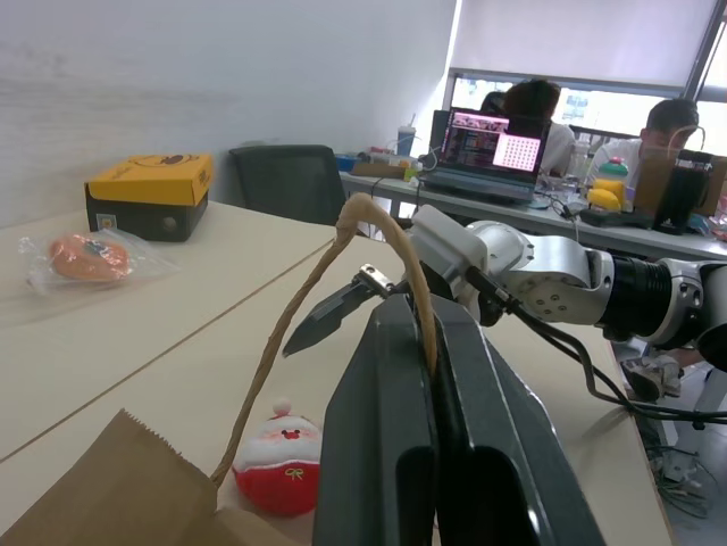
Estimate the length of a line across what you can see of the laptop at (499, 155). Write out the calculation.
Actual size ≈ 30.0 cm
Edges: (442, 147), (540, 162)
Apparent size = √((540 − 442)² + (162 − 147)²) = 99 px
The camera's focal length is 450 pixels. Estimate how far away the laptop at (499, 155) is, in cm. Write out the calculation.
Distance = focal length × actual size ÷ apparent size = 450 × 30.0 ÷ 99 = 136.4 cm
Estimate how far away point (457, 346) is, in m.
0.07
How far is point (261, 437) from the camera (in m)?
0.30
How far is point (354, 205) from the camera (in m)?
0.09
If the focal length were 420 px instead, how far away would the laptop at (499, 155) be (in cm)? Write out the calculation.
Distance = focal length × actual size ÷ apparent size = 420 × 30.0 ÷ 99 = 127.3 cm
